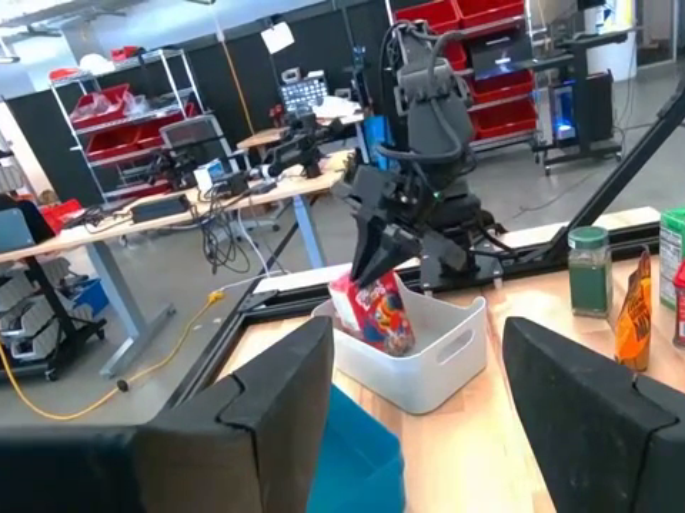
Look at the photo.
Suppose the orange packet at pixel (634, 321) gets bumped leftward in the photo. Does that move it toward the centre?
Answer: yes
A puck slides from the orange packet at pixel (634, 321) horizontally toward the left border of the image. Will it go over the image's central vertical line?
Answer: yes
